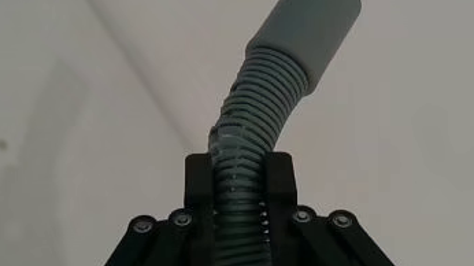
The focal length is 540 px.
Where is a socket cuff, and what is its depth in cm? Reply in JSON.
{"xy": [315, 25], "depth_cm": 18.0}
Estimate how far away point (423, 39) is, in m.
0.37
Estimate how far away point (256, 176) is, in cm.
16.6
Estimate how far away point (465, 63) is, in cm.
36.3
